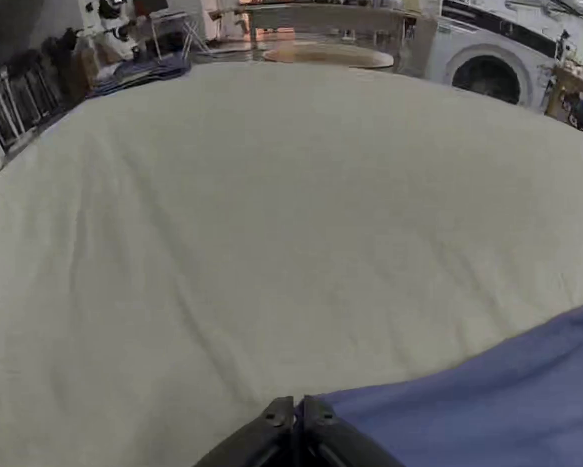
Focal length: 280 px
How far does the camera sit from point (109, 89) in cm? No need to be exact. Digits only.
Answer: 60
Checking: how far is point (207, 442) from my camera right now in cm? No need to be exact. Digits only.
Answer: 13
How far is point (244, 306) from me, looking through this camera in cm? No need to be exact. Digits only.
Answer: 20
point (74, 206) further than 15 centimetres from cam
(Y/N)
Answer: Y
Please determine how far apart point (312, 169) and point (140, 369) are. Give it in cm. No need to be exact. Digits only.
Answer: 26
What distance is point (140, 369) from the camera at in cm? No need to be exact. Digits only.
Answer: 16
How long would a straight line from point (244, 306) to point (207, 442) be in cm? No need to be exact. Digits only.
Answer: 10
